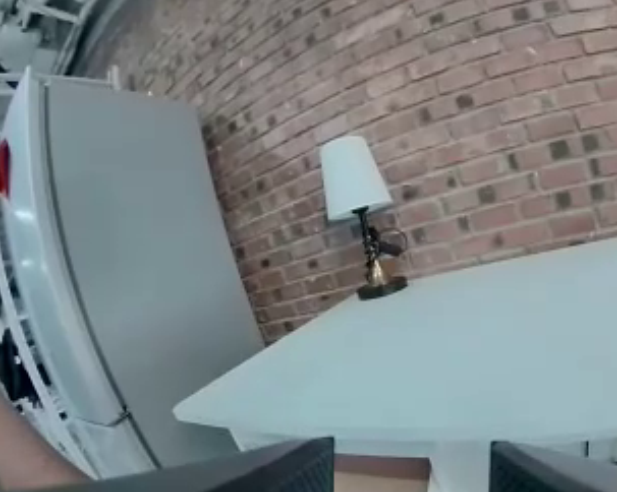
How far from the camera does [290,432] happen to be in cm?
25.6

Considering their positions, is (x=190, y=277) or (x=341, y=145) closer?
(x=341, y=145)

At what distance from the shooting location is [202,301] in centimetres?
90.5

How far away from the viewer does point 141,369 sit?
707 millimetres

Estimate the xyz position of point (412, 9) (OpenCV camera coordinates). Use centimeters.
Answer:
(22.0, -62.0, 68.2)

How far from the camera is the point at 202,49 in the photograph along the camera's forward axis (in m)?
1.113

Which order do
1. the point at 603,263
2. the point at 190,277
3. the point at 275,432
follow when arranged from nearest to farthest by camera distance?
the point at 275,432
the point at 603,263
the point at 190,277

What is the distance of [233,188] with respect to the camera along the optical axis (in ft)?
3.594

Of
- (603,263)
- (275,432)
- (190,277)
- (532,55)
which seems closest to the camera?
(275,432)

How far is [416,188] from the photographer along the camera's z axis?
74.0cm

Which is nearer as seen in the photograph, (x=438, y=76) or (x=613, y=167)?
(x=613, y=167)

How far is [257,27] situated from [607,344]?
1.199m

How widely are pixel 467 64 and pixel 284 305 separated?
88.3 centimetres

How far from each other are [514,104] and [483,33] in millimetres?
196

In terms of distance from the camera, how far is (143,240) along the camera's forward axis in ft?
2.659

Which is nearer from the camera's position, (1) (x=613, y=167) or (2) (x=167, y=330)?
(1) (x=613, y=167)

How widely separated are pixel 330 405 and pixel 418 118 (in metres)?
0.691

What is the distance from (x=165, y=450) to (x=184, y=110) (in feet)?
3.198

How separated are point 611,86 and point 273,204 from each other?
96.1 cm

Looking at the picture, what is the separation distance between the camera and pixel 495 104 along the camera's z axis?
60.4cm

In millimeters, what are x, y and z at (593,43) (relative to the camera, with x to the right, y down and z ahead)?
(583, -499, 449)

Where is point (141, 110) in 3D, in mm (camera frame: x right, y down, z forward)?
(-495, -390, 884)

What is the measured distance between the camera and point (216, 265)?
3.223 feet
